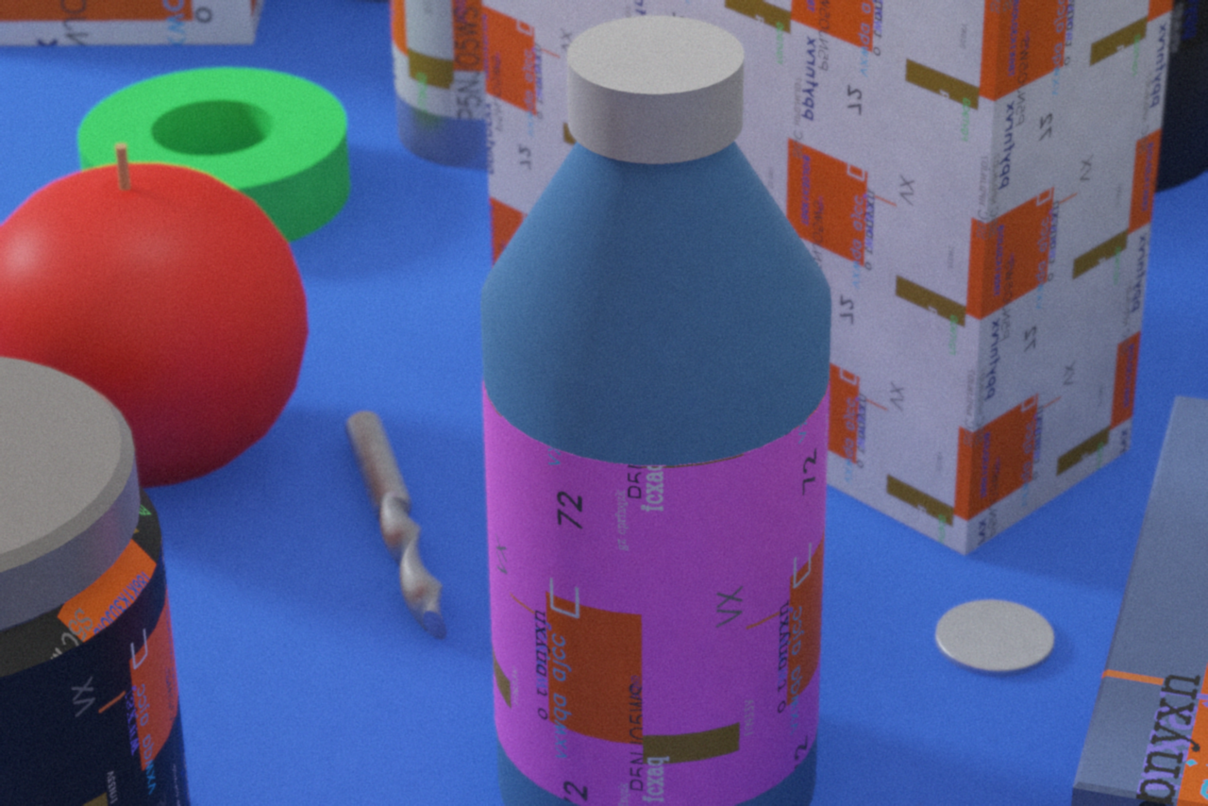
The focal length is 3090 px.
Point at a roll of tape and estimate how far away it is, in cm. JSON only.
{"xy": [234, 138], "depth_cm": 81.9}
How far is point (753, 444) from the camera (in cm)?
53.4
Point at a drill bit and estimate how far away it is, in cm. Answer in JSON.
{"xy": [395, 518], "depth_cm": 67.0}
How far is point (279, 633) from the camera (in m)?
0.65
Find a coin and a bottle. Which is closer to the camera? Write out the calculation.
Coin: at (995, 638), depth ≈ 63.9 cm
Bottle: at (656, 449), depth ≈ 52.8 cm
Comparison: 52.8 < 63.9
Answer: bottle
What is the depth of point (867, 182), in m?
0.64
